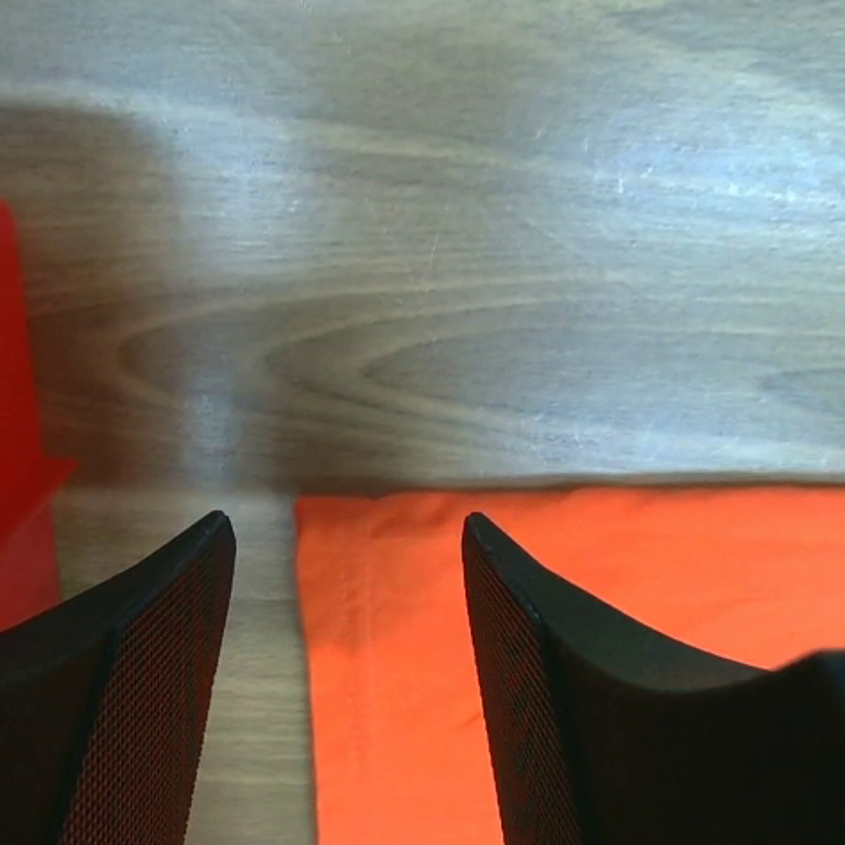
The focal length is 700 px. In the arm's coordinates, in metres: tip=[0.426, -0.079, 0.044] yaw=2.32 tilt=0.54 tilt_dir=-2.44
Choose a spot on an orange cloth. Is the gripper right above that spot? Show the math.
Orange cloth: pixel (768, 573)
Where the gripper would land: (345, 477)
Gap right in the image ≈ 0.113 m
Gap up in the image ≈ -0.030 m
Image right, in the arm's axes = (cos(yaw), sin(yaw)) = (cos(2.32), sin(2.32)) = (-0.681, 0.732)
Image up, in the arm's axes = (-sin(yaw), cos(yaw)) = (-0.732, -0.681)
Move = gap right · image right + gap up · image up = 0.113 · (-0.681, 0.732) + (-0.030) · (-0.732, -0.681) = (-0.055, 0.103) m
Target = tip + move = (0.426, -0.079) + (-0.055, 0.103) = (0.371, 0.024) m
Length of the move = √((-0.055)² + 0.103²) = 0.117 m
Lined up (within 0.02 m)? 0.117 ≥ 0.02, so no
